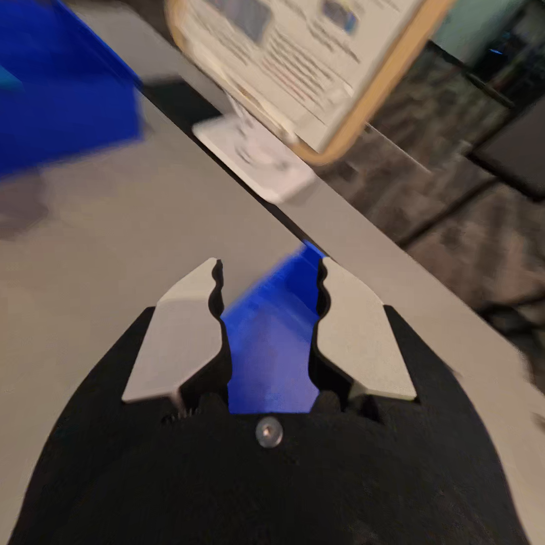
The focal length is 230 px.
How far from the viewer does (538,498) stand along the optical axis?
1.169ft

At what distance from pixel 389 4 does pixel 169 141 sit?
377 millimetres

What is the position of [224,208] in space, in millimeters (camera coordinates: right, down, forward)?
(-85, -114, 407)

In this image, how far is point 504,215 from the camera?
2315mm

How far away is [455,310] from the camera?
45.9 centimetres

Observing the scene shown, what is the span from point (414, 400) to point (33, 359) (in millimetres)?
352

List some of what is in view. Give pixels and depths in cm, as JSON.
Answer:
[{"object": "blue bin", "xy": [65, 88], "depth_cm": 29.0}]

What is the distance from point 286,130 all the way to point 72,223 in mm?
324

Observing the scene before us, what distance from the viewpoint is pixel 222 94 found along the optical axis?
0.552 m

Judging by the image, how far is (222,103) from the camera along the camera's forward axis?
53.7 cm

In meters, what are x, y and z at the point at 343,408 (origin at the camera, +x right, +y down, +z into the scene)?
(0.021, 0.041, 0.069)

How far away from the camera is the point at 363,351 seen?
73mm

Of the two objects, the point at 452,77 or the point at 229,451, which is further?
the point at 452,77

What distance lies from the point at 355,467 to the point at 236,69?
43.3 cm

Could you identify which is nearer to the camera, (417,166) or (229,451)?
(229,451)

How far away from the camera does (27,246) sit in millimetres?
290

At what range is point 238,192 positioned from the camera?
43.2 centimetres

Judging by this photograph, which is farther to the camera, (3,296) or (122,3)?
(122,3)
